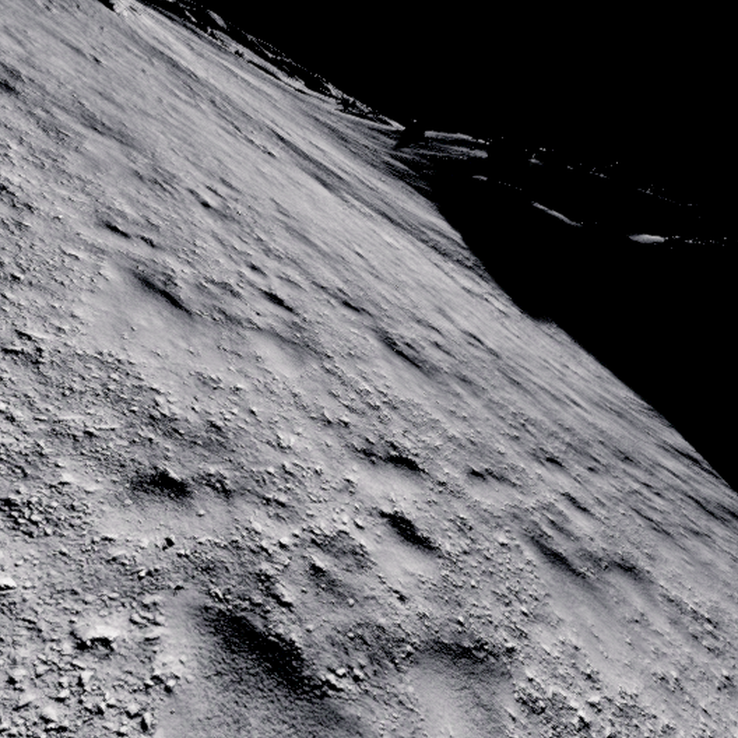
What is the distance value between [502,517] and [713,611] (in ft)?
14.2

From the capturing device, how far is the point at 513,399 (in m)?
9.88

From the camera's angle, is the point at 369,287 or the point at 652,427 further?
the point at 652,427

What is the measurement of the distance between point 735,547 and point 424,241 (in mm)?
16618

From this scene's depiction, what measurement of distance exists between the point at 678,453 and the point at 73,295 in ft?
54.8

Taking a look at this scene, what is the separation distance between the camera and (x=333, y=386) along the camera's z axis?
5.98 metres

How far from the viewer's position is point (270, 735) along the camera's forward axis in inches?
103

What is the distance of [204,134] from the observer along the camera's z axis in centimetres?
1321

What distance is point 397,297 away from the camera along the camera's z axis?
11.2m

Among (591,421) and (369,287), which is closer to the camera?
(369,287)

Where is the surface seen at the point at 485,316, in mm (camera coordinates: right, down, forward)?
(4103, -1876, 15347)

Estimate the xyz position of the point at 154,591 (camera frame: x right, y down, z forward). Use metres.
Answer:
(-1.30, 1.34, 2.87)

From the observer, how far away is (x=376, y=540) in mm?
4233

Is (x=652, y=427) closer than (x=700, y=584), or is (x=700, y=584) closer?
(x=700, y=584)

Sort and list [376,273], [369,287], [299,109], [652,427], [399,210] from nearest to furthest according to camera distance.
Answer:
[369,287] → [376,273] → [652,427] → [399,210] → [299,109]

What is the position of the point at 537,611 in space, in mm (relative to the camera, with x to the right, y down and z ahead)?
(1756, 2491, 4701)

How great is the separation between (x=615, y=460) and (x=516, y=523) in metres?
6.01

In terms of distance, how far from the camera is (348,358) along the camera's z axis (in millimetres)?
6904

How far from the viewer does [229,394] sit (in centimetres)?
469

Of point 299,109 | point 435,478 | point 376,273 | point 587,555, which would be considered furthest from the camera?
point 299,109

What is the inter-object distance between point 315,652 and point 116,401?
8.11 feet

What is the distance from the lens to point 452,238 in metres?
27.0

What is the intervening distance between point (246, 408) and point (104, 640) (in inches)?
93.2
